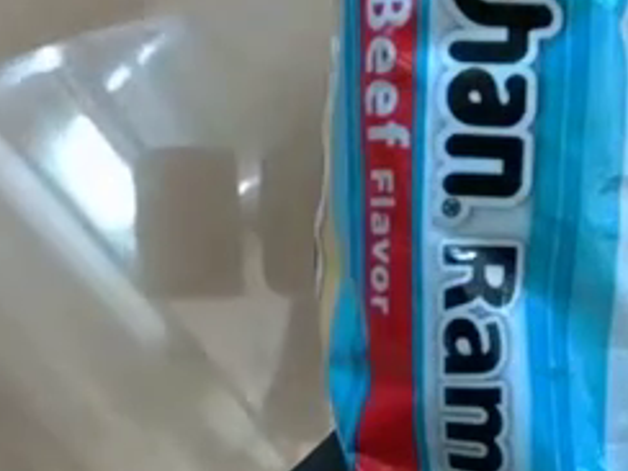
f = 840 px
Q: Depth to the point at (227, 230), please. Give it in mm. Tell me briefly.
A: The z-distance from the camera to the point at (227, 230) is 202 millimetres.
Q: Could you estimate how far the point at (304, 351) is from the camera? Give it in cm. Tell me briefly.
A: From the viewpoint of this photo, the point at (304, 351) is 20.6 centimetres away.
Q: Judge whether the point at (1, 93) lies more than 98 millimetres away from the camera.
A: yes
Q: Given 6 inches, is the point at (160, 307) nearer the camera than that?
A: no
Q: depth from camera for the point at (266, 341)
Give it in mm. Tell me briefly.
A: The distance from the camera to the point at (266, 341) is 205 millimetres.
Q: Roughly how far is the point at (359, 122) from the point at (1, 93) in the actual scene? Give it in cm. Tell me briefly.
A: As the crow flies, the point at (359, 122) to the point at (1, 93) is 15.3 centimetres.
